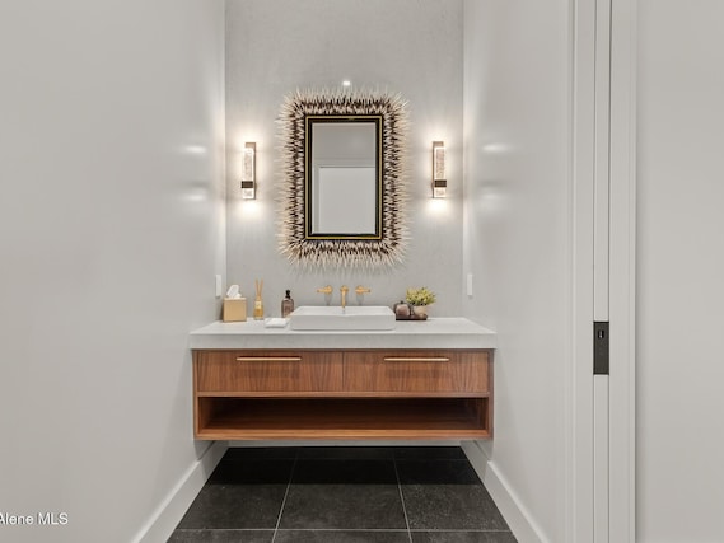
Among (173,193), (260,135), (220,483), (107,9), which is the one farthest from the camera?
(260,135)

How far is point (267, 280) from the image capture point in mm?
2661

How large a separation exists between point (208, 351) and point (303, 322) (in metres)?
0.47

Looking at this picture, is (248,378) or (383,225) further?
(383,225)

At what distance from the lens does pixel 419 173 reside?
8.88 feet

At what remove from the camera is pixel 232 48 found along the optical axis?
2631 mm

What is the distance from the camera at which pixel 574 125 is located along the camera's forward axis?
1352mm

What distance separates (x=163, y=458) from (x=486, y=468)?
4.83ft

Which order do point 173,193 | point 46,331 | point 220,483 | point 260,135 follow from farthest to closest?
point 260,135
point 220,483
point 173,193
point 46,331

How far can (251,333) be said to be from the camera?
6.81 ft

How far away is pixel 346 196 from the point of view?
106 inches

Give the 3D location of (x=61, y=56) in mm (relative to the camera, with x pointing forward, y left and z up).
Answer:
(1114, 774, 554)

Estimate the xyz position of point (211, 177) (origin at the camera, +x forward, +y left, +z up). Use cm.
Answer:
(233, 80, 50)

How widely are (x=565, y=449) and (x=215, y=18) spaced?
2660mm

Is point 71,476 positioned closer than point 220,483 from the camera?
Yes

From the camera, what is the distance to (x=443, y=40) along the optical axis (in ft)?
8.85

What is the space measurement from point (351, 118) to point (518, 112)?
3.74ft

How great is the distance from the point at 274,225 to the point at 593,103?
1.81 metres

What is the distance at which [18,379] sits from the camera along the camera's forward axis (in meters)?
0.97

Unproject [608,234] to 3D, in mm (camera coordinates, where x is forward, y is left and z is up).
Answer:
(1339, -726, 109)

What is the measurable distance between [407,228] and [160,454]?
1.75 m

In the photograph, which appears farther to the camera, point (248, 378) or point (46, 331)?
point (248, 378)

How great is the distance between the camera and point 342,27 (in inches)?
105
